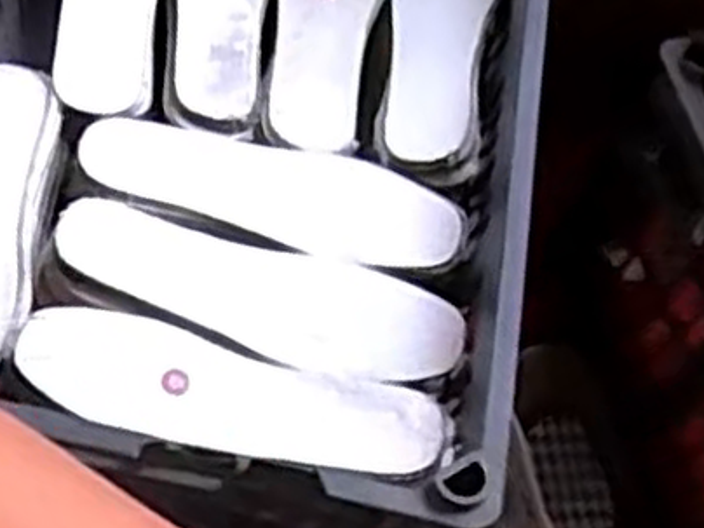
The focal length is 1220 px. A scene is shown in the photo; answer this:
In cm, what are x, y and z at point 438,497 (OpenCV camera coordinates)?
(3.9, 10.9, 57.8)

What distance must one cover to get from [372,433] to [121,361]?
0.439ft

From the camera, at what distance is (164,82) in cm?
74.6

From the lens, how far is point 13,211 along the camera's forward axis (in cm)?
67.7

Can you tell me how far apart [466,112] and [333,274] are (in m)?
0.145

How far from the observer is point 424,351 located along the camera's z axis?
2.213ft

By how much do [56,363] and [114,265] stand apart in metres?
0.076

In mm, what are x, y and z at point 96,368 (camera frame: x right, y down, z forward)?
(-131, 54, 617)

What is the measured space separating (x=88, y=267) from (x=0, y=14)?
0.222 m

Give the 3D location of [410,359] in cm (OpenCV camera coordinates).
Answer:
(3.0, 5.2, 67.1)

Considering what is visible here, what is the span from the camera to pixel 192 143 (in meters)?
0.727

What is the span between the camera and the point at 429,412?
64.4 centimetres

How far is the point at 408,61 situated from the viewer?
2.566ft

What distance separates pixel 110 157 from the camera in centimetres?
70.9

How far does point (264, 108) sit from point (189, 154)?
60 millimetres

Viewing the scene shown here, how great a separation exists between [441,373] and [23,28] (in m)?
0.371

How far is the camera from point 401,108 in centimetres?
76.5

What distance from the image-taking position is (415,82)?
774 millimetres
